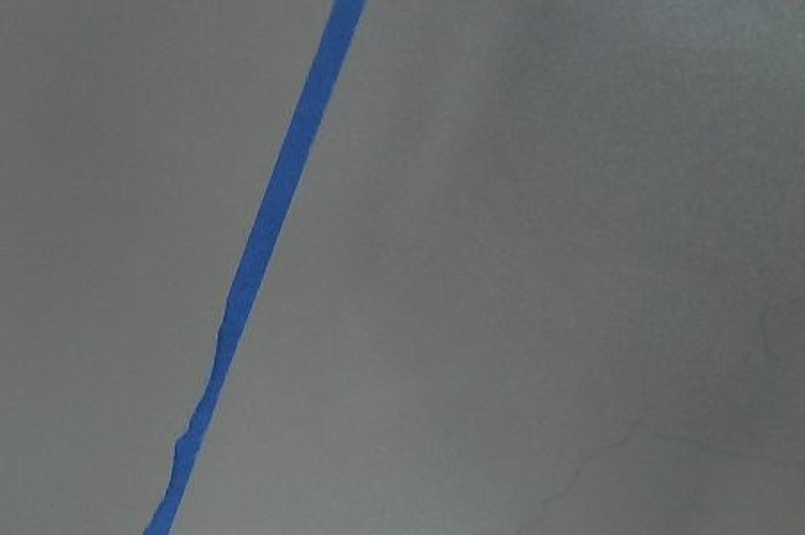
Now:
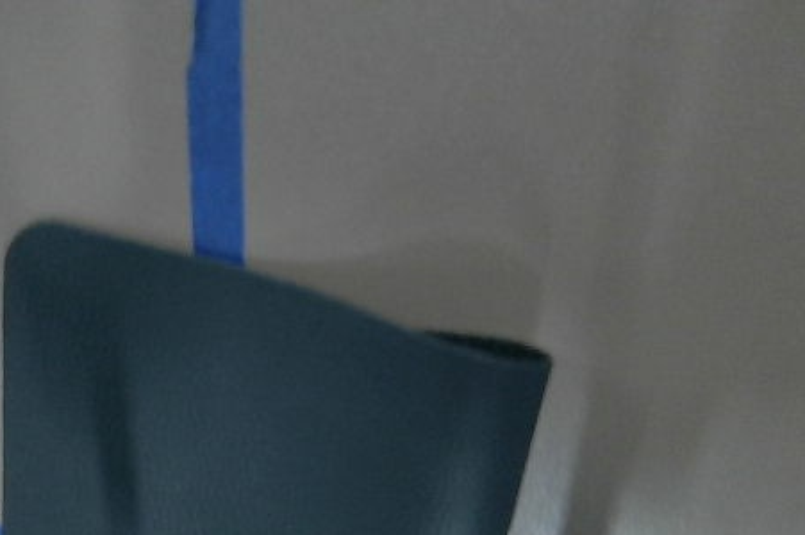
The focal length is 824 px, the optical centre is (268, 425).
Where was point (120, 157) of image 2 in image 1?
out of view
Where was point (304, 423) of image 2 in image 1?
out of view
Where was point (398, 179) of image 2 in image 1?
out of view
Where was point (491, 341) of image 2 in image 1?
out of view
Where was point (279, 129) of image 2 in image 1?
out of view
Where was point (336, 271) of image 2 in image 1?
out of view
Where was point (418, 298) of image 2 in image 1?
out of view
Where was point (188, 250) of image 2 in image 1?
out of view
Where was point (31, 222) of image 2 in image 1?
out of view
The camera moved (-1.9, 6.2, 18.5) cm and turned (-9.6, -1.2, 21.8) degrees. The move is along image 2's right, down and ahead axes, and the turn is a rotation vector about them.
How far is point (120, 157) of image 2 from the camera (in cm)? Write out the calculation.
In image 1: out of view, so can't triangulate
Depth by eye ≈ 15.2 cm
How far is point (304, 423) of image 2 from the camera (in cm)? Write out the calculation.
In image 1: out of view, so can't triangulate
Depth by eye ≈ 15.5 cm
